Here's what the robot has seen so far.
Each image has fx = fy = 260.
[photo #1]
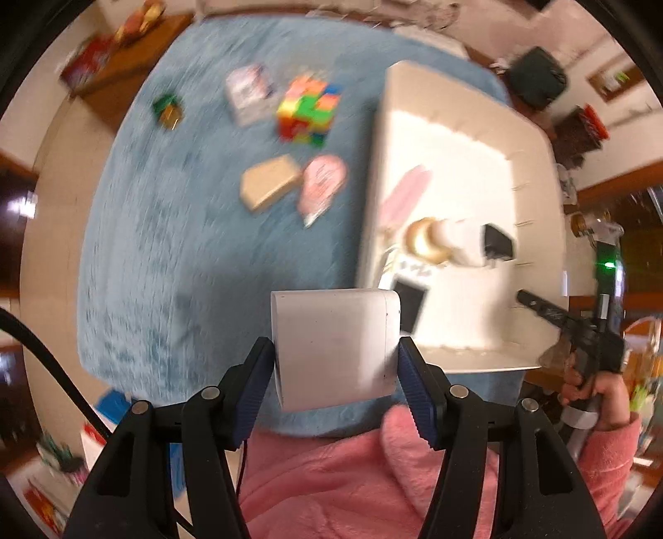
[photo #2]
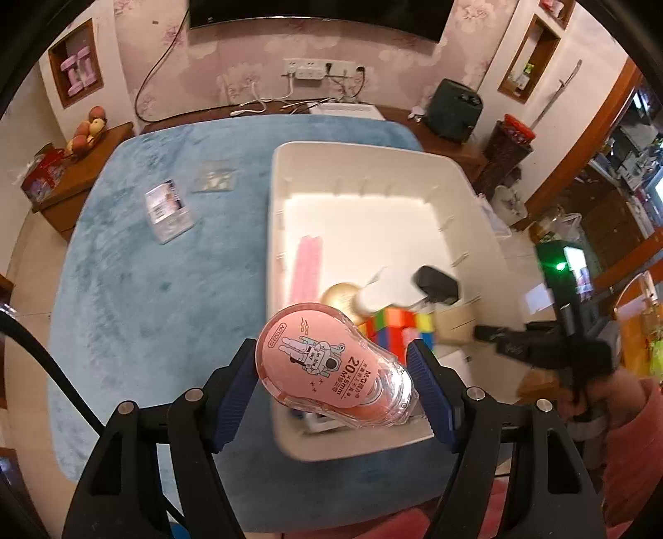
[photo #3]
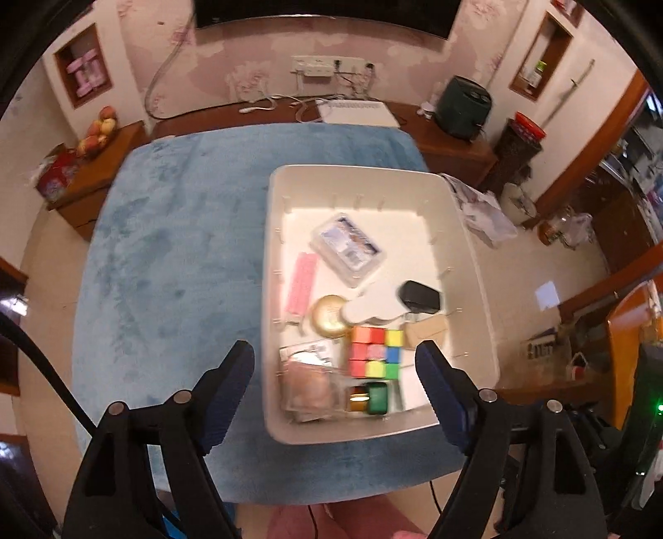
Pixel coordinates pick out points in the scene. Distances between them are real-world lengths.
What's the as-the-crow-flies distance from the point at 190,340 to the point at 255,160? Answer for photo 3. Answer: About 32.0 centimetres.
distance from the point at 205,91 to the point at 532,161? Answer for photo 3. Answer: About 188.1 centimetres.
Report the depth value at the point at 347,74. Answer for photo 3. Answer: About 92.3 centimetres.
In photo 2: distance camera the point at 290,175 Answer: About 30.5 centimetres.
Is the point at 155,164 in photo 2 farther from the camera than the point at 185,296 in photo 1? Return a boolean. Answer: True
